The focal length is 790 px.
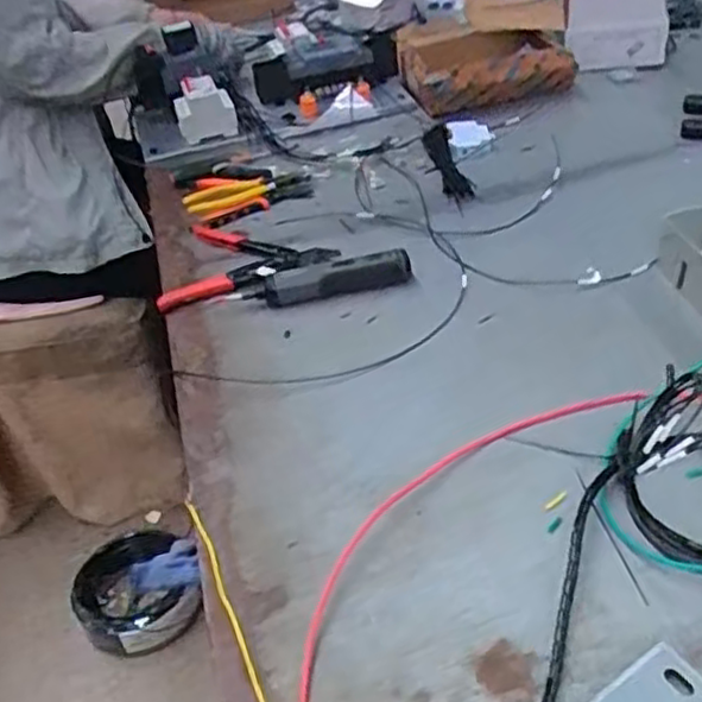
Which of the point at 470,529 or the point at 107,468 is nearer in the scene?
the point at 470,529

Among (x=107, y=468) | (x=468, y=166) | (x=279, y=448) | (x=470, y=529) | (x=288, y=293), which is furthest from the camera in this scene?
(x=107, y=468)

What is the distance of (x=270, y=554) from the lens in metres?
0.598

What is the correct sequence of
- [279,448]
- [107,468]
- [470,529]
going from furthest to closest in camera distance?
[107,468]
[279,448]
[470,529]

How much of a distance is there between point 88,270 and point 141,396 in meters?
0.223

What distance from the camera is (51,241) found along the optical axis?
107.7 cm

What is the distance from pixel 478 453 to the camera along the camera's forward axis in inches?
25.78

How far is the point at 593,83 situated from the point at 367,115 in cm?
33.1

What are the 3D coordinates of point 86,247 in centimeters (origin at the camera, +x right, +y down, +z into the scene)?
(-36.6, -14.3, 109.5)

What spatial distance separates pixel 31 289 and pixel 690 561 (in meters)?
0.918

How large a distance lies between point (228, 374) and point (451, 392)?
0.681ft

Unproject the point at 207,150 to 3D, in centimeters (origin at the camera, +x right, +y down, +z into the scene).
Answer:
(-20.1, -28.0, 110.3)

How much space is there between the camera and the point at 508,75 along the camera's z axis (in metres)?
1.123

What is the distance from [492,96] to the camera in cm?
112.4

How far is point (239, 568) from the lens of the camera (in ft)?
1.948

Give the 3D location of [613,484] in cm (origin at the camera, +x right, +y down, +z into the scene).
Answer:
(20.1, 10.2, 60.9)

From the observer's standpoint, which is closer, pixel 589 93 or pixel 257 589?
pixel 257 589

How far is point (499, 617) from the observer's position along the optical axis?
54.5 centimetres

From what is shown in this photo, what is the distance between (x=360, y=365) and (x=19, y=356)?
2.135 feet

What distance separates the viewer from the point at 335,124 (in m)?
1.115

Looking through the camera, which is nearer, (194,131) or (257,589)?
(257,589)

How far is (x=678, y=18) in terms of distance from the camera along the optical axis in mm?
1356

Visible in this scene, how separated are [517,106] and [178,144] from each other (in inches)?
19.01
